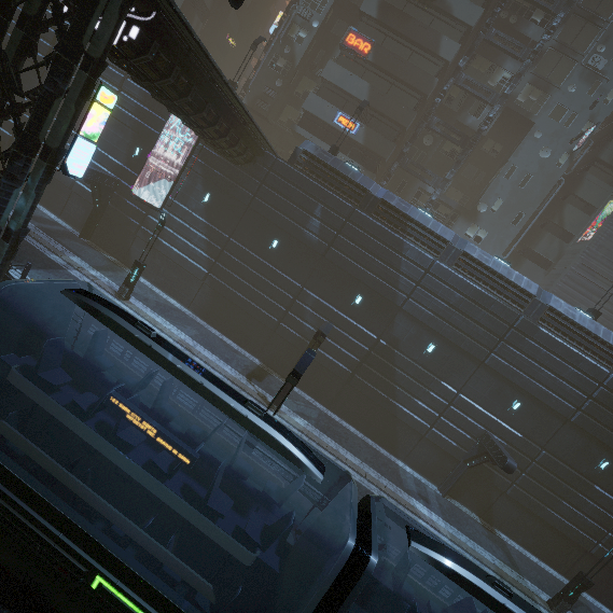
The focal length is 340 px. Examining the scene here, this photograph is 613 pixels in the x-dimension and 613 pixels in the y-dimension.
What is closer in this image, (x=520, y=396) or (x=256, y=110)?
(x=520, y=396)

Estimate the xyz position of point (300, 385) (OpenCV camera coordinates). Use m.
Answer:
(-0.45, 5.40, 23.50)

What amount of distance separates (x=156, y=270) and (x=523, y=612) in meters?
24.8

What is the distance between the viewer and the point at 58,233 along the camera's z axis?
22.8m

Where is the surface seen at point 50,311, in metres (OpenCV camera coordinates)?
(-5.86, 0.13, 7.81)

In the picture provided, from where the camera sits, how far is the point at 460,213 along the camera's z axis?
33.0 metres

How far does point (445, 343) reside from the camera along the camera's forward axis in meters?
21.8

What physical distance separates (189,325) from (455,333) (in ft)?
54.9

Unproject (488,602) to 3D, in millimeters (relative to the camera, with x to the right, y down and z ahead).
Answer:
(3213, 5233, 6030)

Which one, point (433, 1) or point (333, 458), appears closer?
point (333, 458)

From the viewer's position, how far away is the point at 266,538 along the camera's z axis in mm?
6184

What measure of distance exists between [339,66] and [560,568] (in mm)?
40705

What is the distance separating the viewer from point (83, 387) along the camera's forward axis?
7571 millimetres

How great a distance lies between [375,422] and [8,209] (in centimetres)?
2140

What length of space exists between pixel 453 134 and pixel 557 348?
2308cm

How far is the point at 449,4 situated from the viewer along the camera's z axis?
28.7m

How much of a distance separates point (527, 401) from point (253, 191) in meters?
21.7

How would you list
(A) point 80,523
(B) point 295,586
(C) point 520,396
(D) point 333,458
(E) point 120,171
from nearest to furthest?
(A) point 80,523, (B) point 295,586, (D) point 333,458, (C) point 520,396, (E) point 120,171

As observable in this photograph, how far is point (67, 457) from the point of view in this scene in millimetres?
7801

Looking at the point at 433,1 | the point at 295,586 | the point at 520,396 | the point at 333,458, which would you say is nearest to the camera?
the point at 295,586

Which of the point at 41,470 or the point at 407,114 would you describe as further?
the point at 407,114

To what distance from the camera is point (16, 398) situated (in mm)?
8382

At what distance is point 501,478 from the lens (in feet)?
71.1
